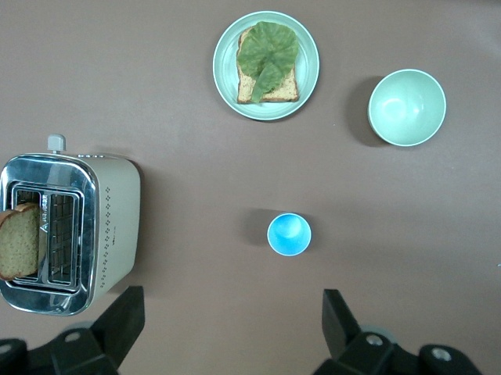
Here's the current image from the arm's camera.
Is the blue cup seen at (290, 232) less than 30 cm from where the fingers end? No
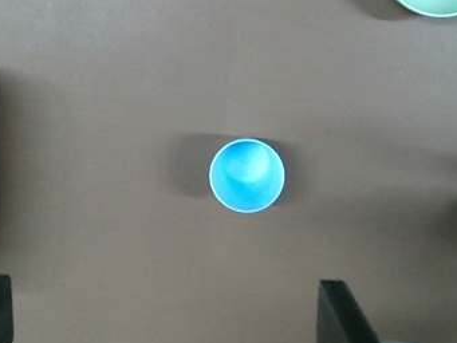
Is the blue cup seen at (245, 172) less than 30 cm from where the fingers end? No
